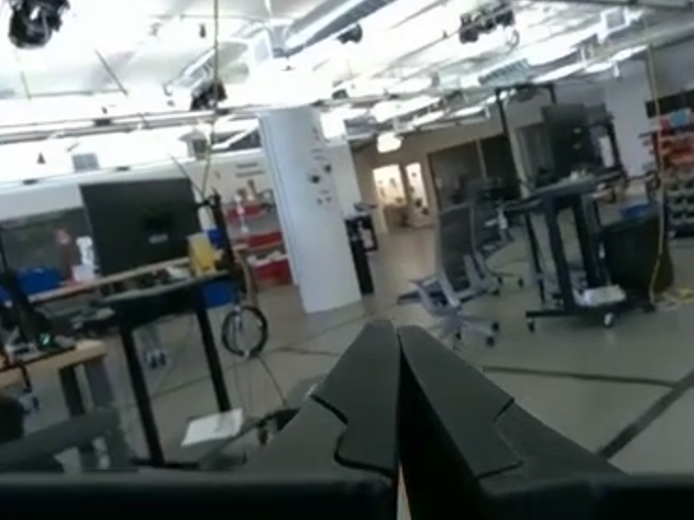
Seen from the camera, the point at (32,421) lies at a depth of 9 ft.
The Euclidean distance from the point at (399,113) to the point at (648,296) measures 9 ft.
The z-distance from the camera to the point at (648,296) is 13 ft.
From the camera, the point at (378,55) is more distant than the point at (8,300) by 9 ft.
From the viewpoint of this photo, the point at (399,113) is 18 ft away.
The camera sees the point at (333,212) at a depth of 19 ft.
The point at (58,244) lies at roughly 16 ft from the camera.
